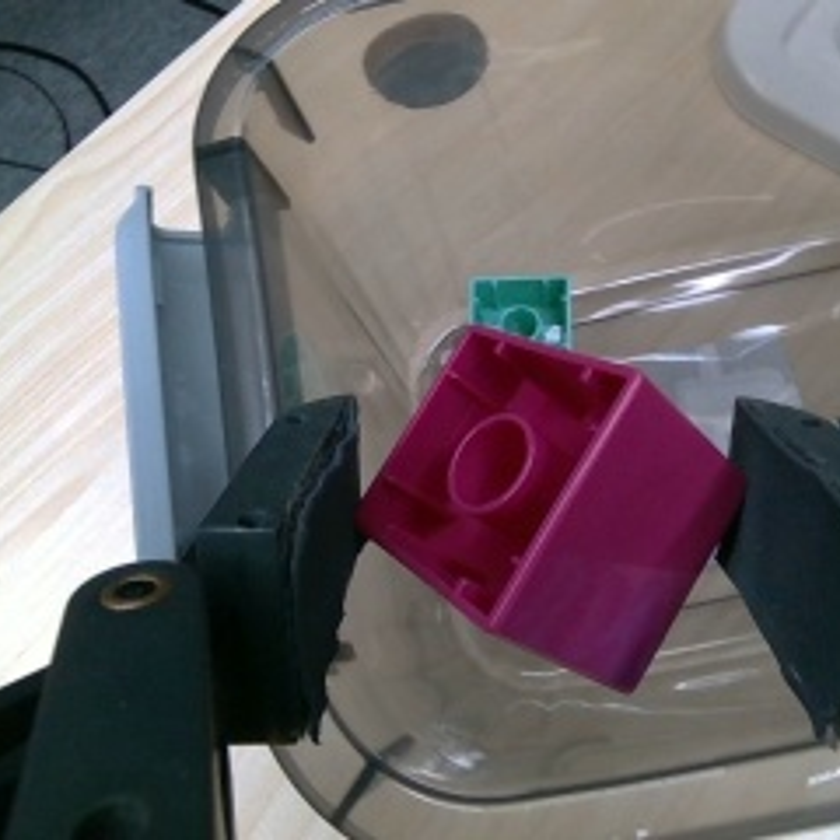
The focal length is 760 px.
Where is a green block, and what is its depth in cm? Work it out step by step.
Position in the image: (519, 306)
Edges: (470, 311), (568, 311)
Span in the image = 568 - 470 = 98 px
Physical span ≈ 3.1 cm
Distance from the camera = focal length · physical span / span in the image = 760 · 3.1 / 98 = 24.0 cm
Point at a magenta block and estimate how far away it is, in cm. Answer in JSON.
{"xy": [544, 509], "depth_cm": 8.7}
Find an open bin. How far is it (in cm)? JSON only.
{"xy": [264, 225], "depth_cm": 14.8}
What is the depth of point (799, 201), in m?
0.269
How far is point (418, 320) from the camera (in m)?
0.267
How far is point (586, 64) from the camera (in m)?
0.296
